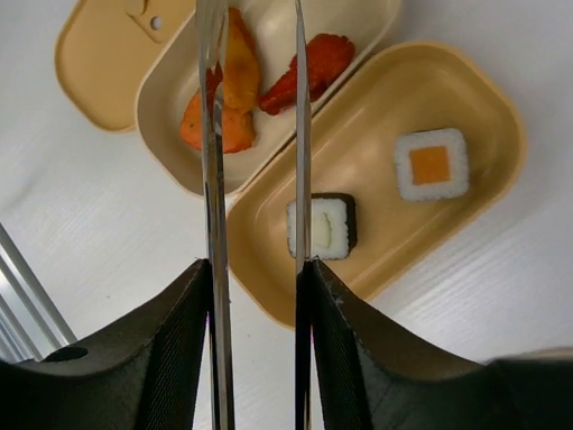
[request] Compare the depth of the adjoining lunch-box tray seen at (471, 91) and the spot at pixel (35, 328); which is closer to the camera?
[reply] The adjoining lunch-box tray seen at (471, 91)
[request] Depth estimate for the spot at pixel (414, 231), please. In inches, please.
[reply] ~11.3 inches
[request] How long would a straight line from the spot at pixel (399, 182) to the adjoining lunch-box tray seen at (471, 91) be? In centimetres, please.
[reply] ~6.7 centimetres
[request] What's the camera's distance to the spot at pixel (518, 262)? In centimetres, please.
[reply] ~27.6 centimetres
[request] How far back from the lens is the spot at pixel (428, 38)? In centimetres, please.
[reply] ~26.8 centimetres
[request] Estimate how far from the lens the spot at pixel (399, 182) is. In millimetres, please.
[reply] ~264 millimetres
